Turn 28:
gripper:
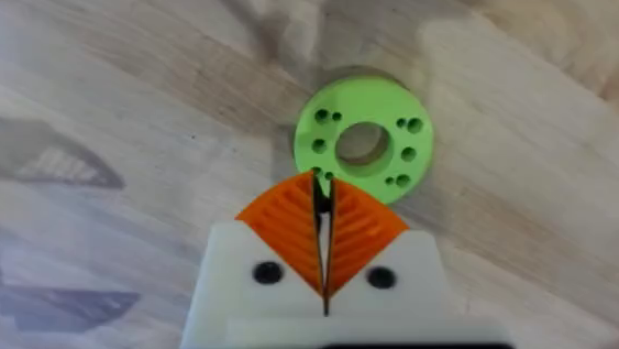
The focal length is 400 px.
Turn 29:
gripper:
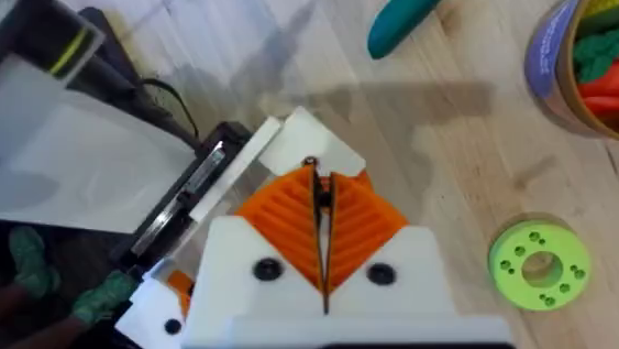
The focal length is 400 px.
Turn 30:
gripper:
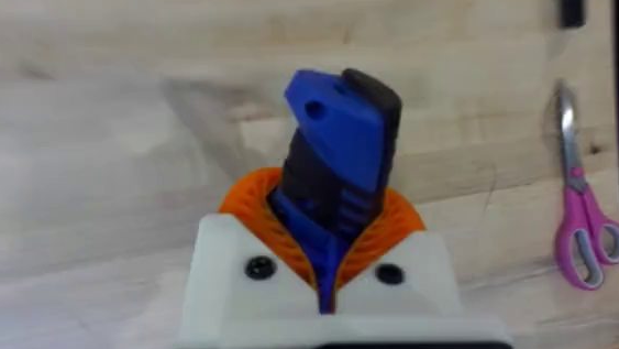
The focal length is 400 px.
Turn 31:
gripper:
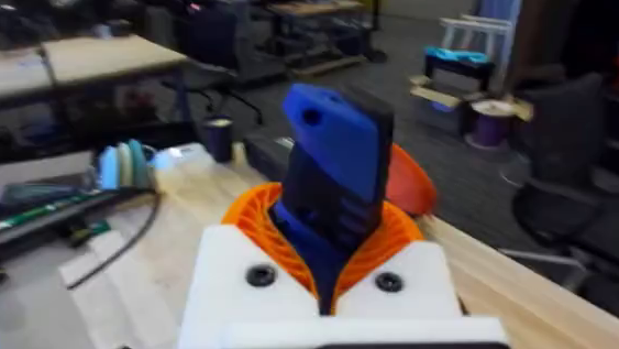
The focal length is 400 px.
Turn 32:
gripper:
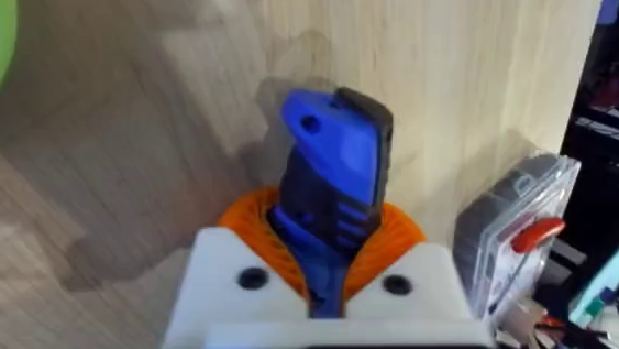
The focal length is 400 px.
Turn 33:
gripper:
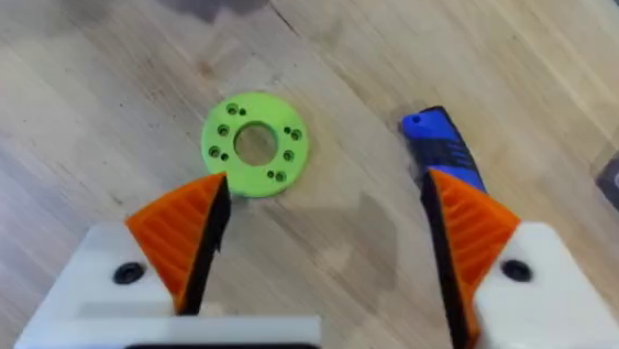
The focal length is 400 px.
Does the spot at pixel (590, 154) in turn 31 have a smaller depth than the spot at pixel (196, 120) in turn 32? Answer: Nope.
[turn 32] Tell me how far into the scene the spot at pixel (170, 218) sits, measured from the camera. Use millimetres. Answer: 166 mm.
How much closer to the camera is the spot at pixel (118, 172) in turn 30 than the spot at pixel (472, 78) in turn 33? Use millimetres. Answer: 85 mm.
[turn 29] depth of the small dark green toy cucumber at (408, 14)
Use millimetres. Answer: 342 mm.
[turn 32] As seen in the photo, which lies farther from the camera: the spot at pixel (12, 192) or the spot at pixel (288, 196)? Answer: The spot at pixel (288, 196).
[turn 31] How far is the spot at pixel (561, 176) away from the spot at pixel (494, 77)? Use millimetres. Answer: 1631 mm.
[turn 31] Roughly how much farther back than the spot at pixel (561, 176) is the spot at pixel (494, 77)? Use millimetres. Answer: 1419 mm.
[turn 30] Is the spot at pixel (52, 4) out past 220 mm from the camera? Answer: Yep.
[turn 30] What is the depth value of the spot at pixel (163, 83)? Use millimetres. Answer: 323 mm.
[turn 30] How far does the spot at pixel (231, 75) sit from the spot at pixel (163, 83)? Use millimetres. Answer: 54 mm.
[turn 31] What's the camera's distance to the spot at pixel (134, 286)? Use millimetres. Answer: 639 mm.
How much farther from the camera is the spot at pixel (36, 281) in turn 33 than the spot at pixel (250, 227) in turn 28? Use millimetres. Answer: 148 mm.
